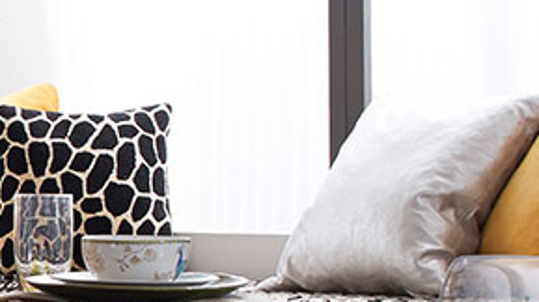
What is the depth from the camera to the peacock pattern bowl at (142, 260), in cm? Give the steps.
Edge pixels: (82, 258), (187, 258)
Real size across the view ≈ 12.3 cm
Apparent size = 187 − 82 = 105 px
Focal length ≈ 2120 px
Depth = focal length × real size / apparent size = 2120 × 12.3 / 105 = 248.3 cm
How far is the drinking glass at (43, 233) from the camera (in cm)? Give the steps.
Edge pixels: (24, 194), (22, 284)
Real size across the view ≈ 11.2 cm
Apparent size = √((24 − 22)² + (284 − 194)²) = 90 px
Depth = focal length × real size / apparent size = 2120 × 11.2 / 90 = 263.8 cm
